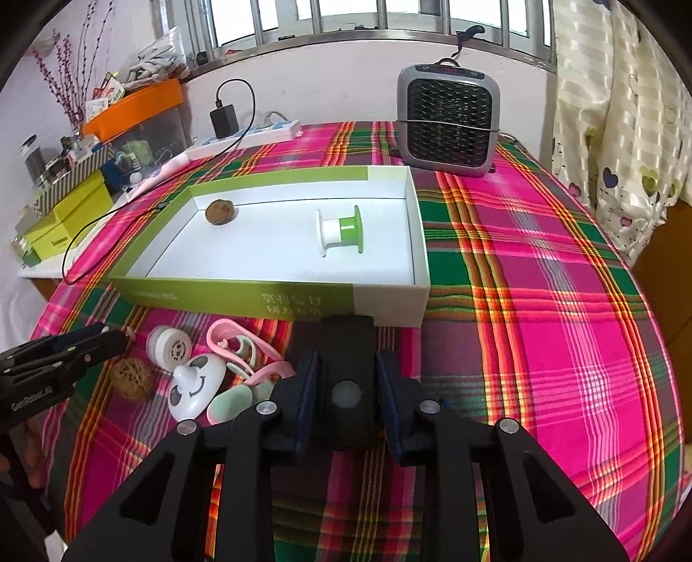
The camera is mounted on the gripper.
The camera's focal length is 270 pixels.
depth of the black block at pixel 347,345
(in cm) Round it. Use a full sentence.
Measured from the camera, the black block at pixel 347,345 is 12 cm away.
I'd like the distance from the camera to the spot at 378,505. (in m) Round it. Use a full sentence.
The spot at 378,505 has a depth from the camera of 0.09 m.
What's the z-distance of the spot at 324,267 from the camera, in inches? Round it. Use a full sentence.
From the viewpoint of this photo, the spot at 324,267 is 7 in away.
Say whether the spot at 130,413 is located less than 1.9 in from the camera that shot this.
no
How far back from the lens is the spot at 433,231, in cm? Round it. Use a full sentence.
The spot at 433,231 is at a depth of 21 cm.
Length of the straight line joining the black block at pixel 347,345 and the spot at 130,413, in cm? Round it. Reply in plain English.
Straight-line distance, the black block at pixel 347,345 to the spot at 130,413: 15 cm.
